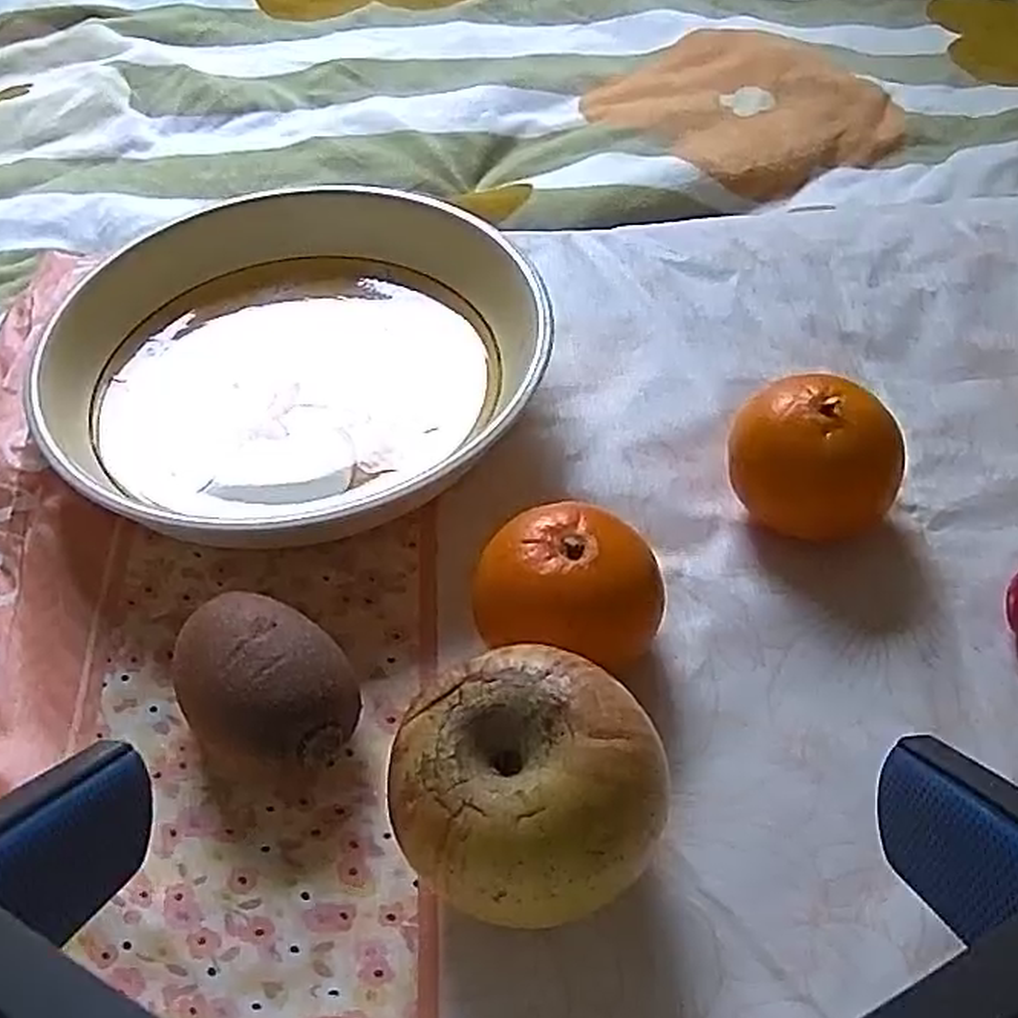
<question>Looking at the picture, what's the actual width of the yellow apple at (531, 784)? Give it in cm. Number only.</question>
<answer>7</answer>
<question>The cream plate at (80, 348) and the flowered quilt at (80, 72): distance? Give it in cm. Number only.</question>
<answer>72</answer>
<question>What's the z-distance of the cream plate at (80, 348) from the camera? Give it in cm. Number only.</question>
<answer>43</answer>
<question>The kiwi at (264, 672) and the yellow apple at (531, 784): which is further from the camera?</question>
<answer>kiwi</answer>
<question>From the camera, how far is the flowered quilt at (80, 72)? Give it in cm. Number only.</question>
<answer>101</answer>
